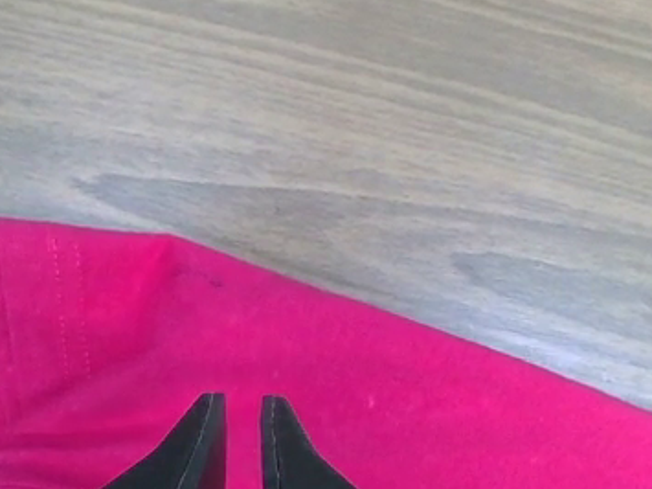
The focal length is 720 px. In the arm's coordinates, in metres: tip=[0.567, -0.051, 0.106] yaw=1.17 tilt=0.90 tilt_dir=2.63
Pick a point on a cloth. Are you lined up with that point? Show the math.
Cloth: pixel (67, 341)
Where the gripper would land if it went straight down: (220, 385)
Gap right in the picture ≈ -0.047 m
Gap up in the picture ≈ 0.014 m
Picture right, in the arm's axes = (cos(yaw), sin(yaw)) = (cos(1.17), sin(1.17)) = (0.390, 0.921)
Picture up, in the arm's axes = (-sin(yaw), cos(yaw)) = (-0.921, 0.390)
Move = gap right × picture right + gap up × picture up = -0.047 × (0.390, 0.921) + 0.014 × (-0.921, 0.390) = (-0.031, -0.038) m
Target = tip + move = (0.567, -0.051) + (-0.031, -0.038) = (0.536, -0.089) m
Distance to move = √((-0.031)² + (-0.038)²) = 0.049 m
Lined up (within 0.02 m)? 0.049 ≥ 0.02, so no
